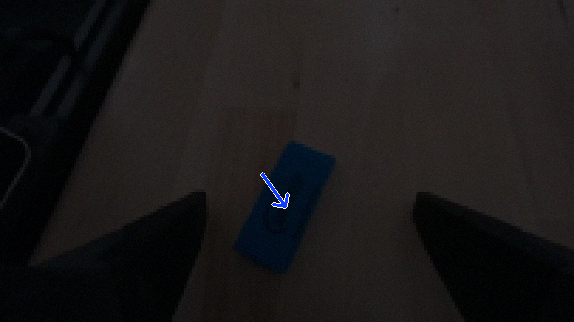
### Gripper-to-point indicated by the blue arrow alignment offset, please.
Left 11 mm and up 6 mm

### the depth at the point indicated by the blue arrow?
100 mm

